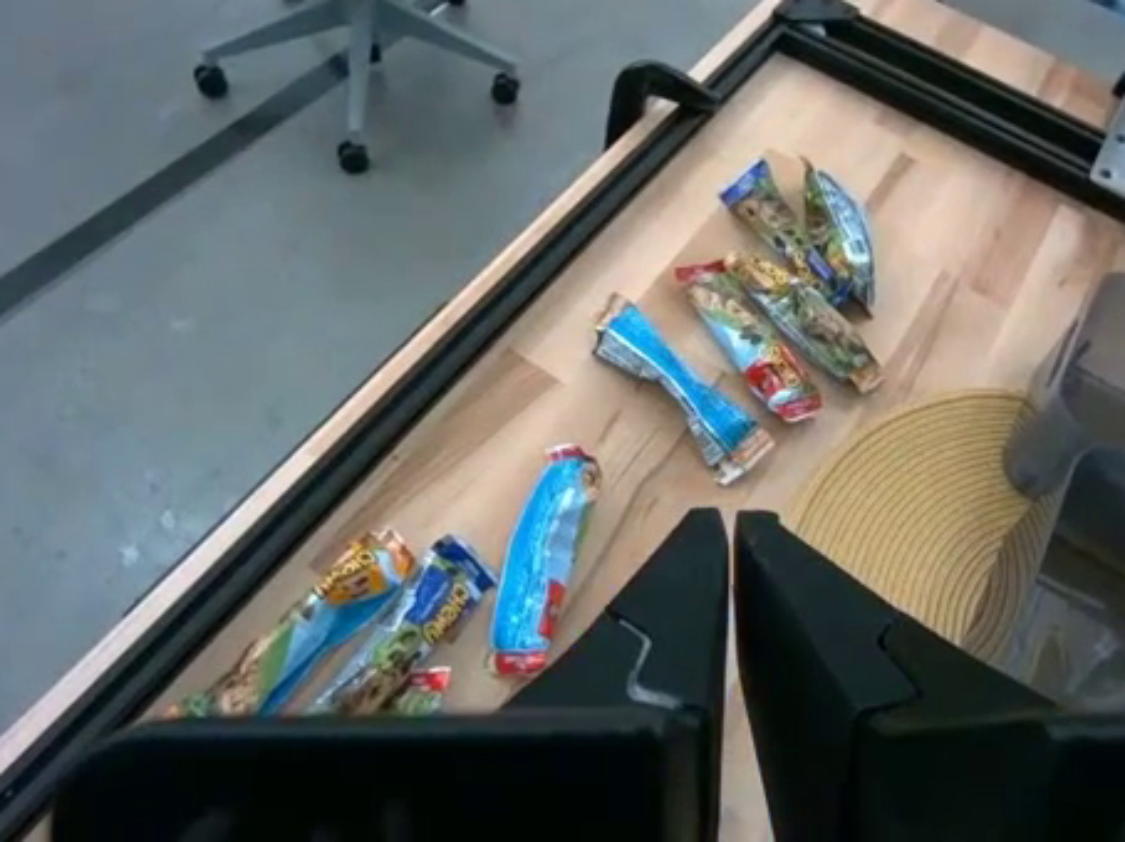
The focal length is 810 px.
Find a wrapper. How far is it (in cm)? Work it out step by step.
Position in the image: (734, 442)
Opposite edges: (602, 317), (753, 467)
Apparent span = √((753 - 602)² + (467 - 317)²) = 213 px
Actual span ≈ 13.1 cm
Depth = focal length × actual span / apparent span = 810 × 13.1 / 213 = 49.8 cm
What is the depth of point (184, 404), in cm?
135.7
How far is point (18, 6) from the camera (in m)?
1.807
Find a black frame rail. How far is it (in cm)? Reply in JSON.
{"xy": [816, 33], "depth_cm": 69.3}
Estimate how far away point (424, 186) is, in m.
1.676
